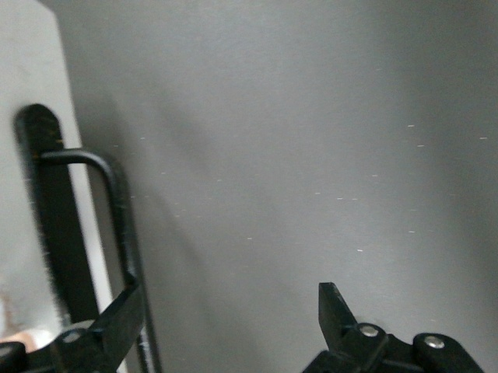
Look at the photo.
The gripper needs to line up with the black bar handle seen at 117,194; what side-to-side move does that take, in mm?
54 millimeters left
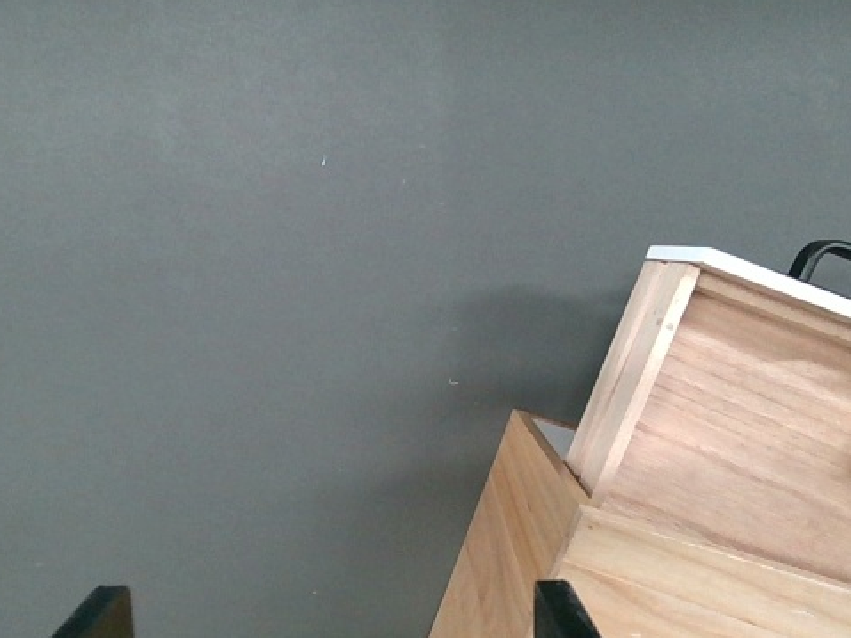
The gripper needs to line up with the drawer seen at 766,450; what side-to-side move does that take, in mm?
262 millimeters right
